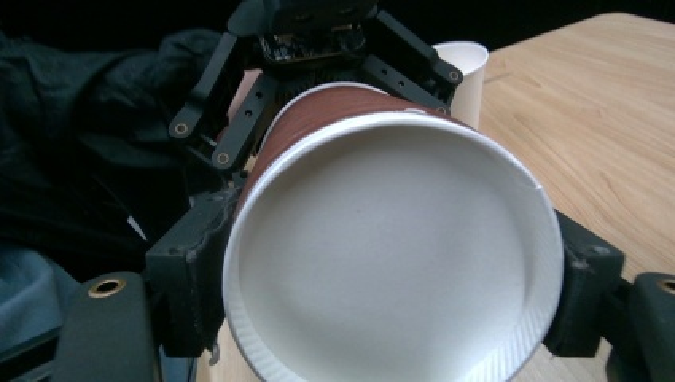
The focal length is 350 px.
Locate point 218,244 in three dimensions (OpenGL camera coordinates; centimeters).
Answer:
(-2.6, -1.2, -7.8)

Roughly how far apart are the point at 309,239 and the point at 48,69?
13.83 inches

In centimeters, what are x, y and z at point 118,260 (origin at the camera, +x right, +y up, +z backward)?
(-19.0, -6.1, -30.0)

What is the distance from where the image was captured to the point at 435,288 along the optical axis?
73 millimetres

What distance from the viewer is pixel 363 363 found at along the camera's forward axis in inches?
2.97

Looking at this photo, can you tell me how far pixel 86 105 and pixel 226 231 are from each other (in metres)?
0.30

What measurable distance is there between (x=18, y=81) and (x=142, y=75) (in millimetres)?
102

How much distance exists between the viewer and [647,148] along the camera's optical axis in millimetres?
290

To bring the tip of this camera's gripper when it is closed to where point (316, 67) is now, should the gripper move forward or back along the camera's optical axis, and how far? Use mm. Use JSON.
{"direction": "forward", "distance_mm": 53}

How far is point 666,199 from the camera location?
9.89 inches

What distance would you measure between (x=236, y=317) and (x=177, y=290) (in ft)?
0.04

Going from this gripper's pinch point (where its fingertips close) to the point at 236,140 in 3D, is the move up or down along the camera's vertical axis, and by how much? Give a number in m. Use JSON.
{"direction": "up", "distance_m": 0.029}

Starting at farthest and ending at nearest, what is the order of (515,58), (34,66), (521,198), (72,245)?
(515,58) → (34,66) → (72,245) → (521,198)

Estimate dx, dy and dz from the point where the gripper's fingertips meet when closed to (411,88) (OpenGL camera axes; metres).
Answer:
(0.028, 0.057, -0.057)

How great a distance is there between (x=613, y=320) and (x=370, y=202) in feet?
0.17

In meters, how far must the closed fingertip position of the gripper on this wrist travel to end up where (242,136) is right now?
0.07

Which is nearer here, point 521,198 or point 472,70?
point 521,198

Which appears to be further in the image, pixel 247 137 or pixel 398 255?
pixel 247 137

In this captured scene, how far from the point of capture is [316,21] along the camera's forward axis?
157 mm

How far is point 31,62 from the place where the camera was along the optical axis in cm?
29.4

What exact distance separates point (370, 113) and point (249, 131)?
10.5 centimetres

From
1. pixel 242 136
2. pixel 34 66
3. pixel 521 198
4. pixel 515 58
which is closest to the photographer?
pixel 521 198

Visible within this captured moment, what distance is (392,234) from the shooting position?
70 mm

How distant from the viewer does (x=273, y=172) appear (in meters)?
0.06

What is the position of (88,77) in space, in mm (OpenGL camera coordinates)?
(-213, 97, -294)

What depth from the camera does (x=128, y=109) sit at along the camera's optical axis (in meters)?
0.30

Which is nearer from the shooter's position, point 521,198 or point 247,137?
point 521,198
